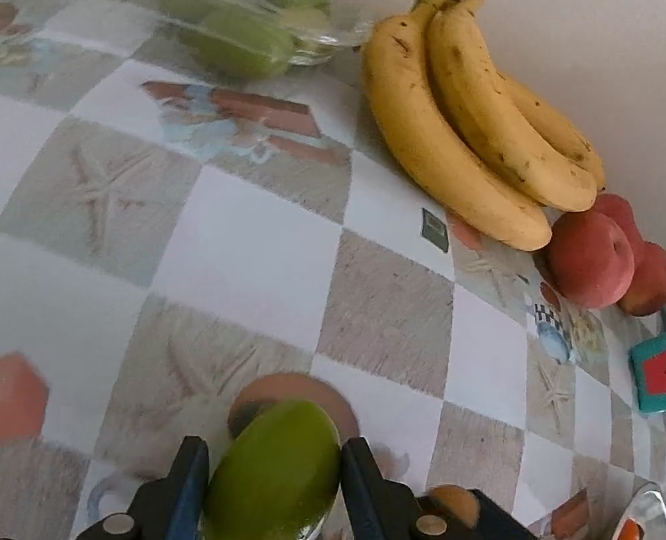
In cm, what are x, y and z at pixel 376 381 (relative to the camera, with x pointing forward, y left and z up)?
(16.1, -1.8, -4.4)

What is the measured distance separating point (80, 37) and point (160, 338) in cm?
17.9

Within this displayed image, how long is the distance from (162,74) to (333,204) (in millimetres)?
111

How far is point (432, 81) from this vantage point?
8.20 inches

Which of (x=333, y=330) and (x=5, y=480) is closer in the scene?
(x=5, y=480)

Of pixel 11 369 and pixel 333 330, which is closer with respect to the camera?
pixel 11 369

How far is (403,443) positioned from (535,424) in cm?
10.1

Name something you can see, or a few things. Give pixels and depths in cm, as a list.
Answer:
- green mango [270, 493]: 9.3 cm

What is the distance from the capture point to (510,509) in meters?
0.17

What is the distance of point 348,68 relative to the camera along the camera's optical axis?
0.26m

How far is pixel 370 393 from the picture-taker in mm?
158

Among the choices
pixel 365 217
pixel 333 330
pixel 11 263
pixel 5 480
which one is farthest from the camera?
pixel 365 217

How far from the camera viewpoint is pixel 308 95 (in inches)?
8.85

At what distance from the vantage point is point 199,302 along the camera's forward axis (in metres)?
0.14

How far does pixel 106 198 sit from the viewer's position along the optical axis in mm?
136

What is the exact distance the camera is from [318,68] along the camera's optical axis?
0.799 ft

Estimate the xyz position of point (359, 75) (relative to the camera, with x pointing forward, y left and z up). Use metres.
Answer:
(0.262, -0.022, 0.136)

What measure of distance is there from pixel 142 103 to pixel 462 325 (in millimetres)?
186
